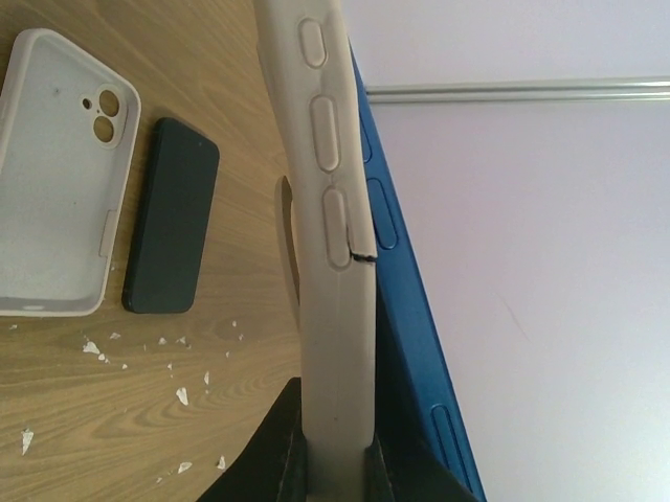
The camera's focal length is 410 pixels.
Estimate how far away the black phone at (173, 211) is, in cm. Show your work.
Real size ≈ 14.6 cm
Endpoints: (155, 312), (189, 127)
Size in the image = √((189 - 155)² + (312 - 127)²) = 188 px
Depth = focal length · real size / size in the image = 410 · 14.6 / 188 = 31.8 cm
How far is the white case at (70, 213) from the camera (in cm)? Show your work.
Real size ≈ 15.4 cm
Endpoints: (70, 42), (70, 315)
Size in the image = 315 - 42 = 273 px
Depth = focal length · real size / size in the image = 410 · 15.4 / 273 = 23.1 cm
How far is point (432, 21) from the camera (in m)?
0.611
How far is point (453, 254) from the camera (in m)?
0.768
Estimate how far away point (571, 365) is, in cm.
68.7
